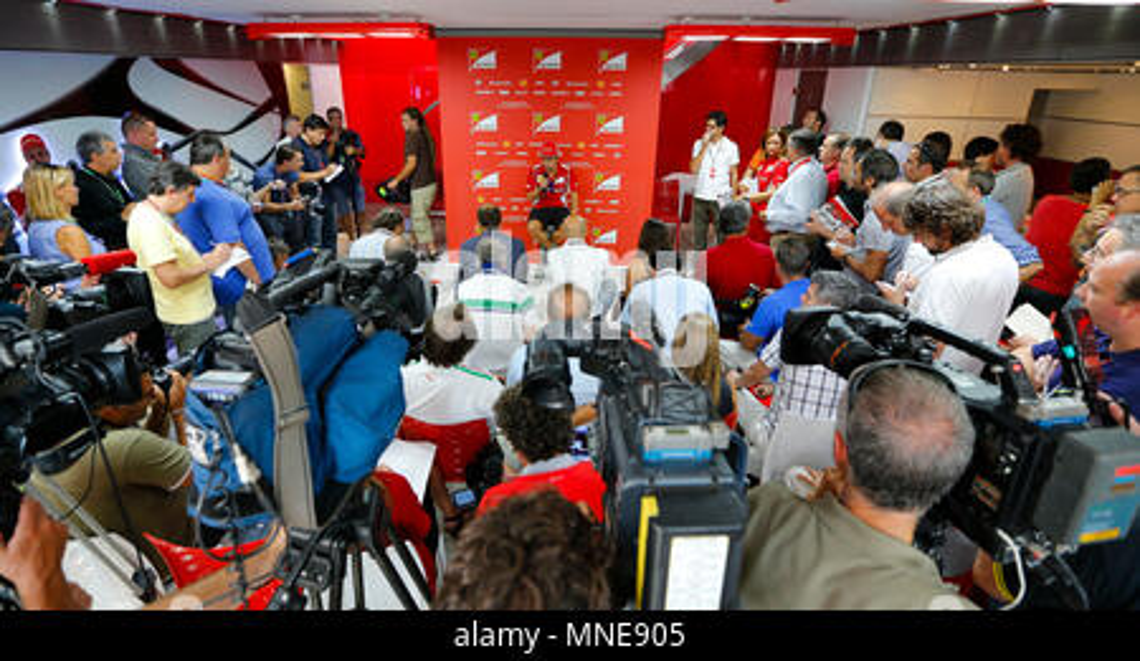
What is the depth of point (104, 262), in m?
2.38
